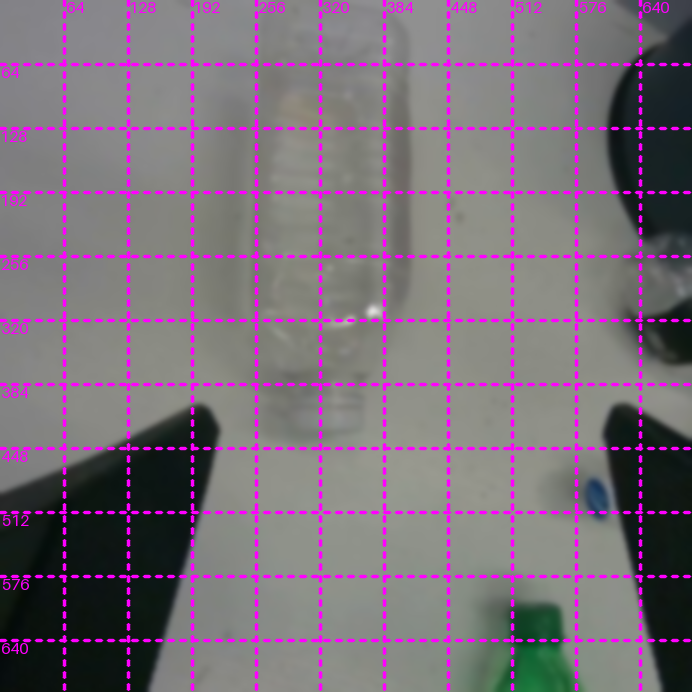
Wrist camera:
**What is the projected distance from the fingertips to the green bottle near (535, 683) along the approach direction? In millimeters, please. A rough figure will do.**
18 mm

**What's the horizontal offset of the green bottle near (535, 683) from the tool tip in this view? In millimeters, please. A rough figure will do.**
right by 62 mm

